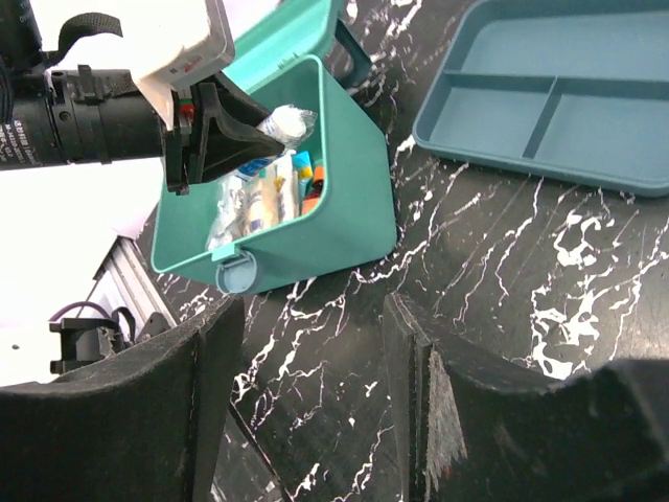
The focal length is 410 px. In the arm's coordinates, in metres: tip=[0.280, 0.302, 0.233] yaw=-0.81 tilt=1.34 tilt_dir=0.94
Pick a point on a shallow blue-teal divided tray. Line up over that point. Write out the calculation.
Shallow blue-teal divided tray: pixel (551, 89)
Going straight down, the gripper lands at: (490, 365)
Error right in the image: about 0.088 m
Error up in the image: about 0.201 m
Image right, in the arm's axes = (cos(yaw), sin(yaw)) = (cos(-0.81), sin(-0.81)) = (0.689, -0.724)
Image up, in the arm's axes = (-sin(yaw), cos(yaw)) = (0.724, 0.689)
Move = error right * image right + error up * image up = 0.088 * (0.689, -0.724) + 0.201 * (0.724, 0.689) = (0.206, 0.075) m
New position = tip + move = (0.280, 0.302) + (0.206, 0.075) = (0.486, 0.377) m
Length of the move = sqrt(0.206^2 + 0.075^2) = 0.219 m
Already lined up (within 0.02 m)? 0.219 >= 0.02, so no
